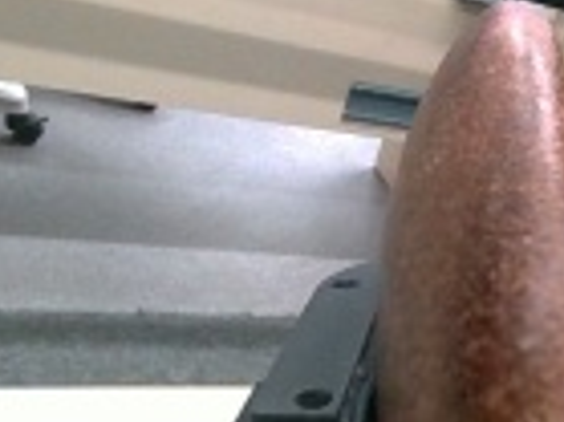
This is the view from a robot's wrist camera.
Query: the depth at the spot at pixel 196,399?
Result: Around 0.406 m
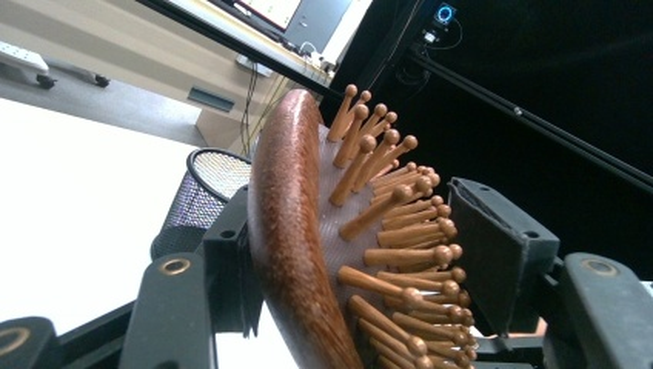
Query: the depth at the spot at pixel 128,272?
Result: Around 0.265 m
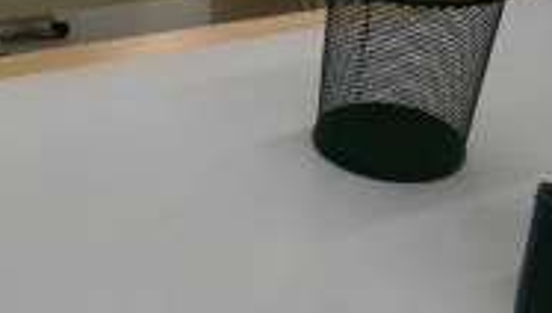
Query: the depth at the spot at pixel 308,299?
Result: Around 0.266 m
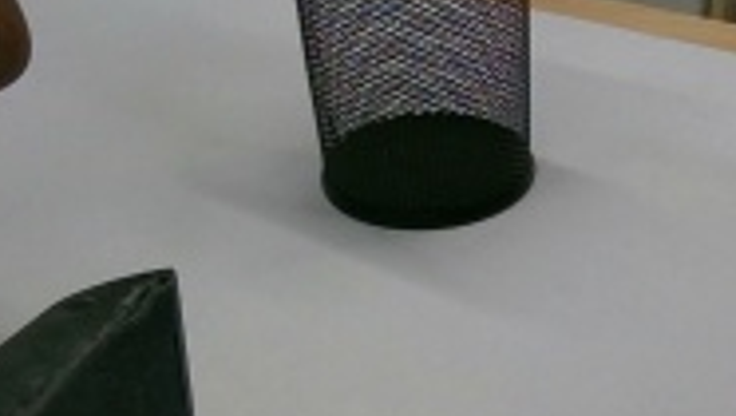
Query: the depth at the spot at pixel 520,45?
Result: Around 0.297 m
